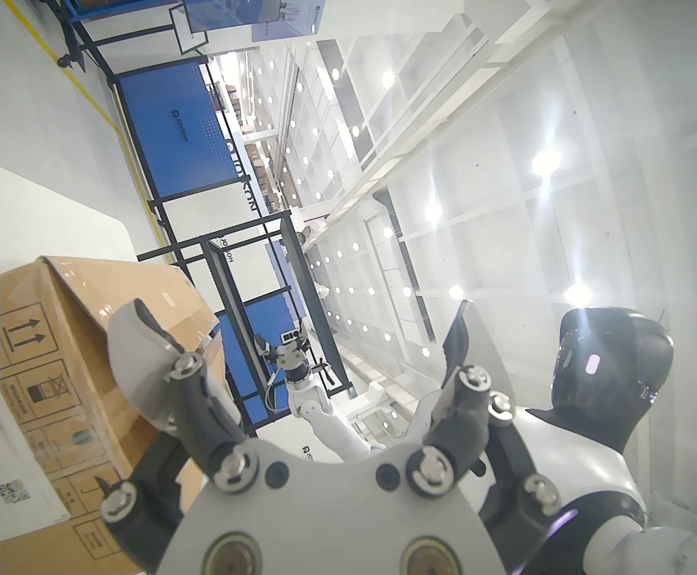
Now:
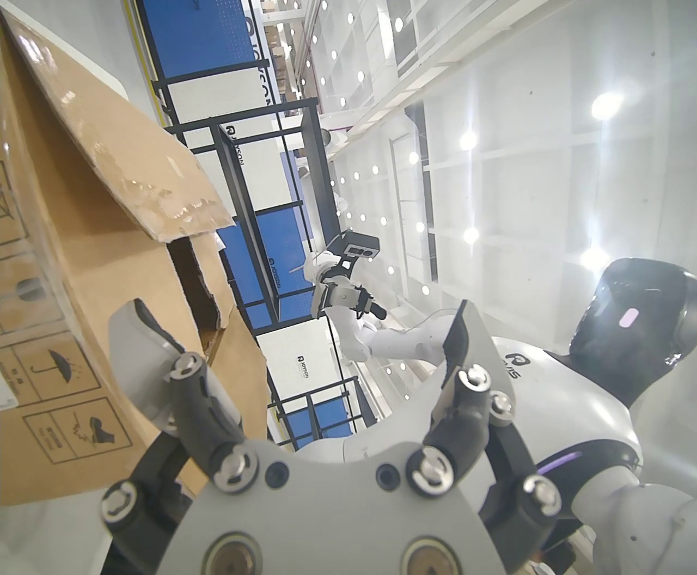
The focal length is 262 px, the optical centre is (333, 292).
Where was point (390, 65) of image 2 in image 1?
[354, 163]
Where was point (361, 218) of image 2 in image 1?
[350, 290]
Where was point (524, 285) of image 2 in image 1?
[520, 331]
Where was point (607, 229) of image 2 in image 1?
[581, 265]
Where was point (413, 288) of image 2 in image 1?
[413, 352]
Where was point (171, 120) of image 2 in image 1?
[166, 231]
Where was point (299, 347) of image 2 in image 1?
[301, 436]
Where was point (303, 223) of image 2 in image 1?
[292, 305]
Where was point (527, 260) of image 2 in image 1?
[516, 306]
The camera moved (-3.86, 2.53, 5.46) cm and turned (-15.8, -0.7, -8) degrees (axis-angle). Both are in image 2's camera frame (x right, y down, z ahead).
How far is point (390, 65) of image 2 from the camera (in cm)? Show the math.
Match in image 1: (354, 163)
Lens distortion: too large to triangulate
Depth by eye ≈ 429.0 cm
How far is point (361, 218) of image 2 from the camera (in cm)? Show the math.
Match in image 1: (350, 290)
Lens distortion: small
Corrected for the turn = (350, 290) rotated by (15.8, 0.7, 8) degrees = (359, 219)
Parallax in x = 359 − 361 = -2 px, too small to triangulate
Depth by eye ≈ 663.7 cm
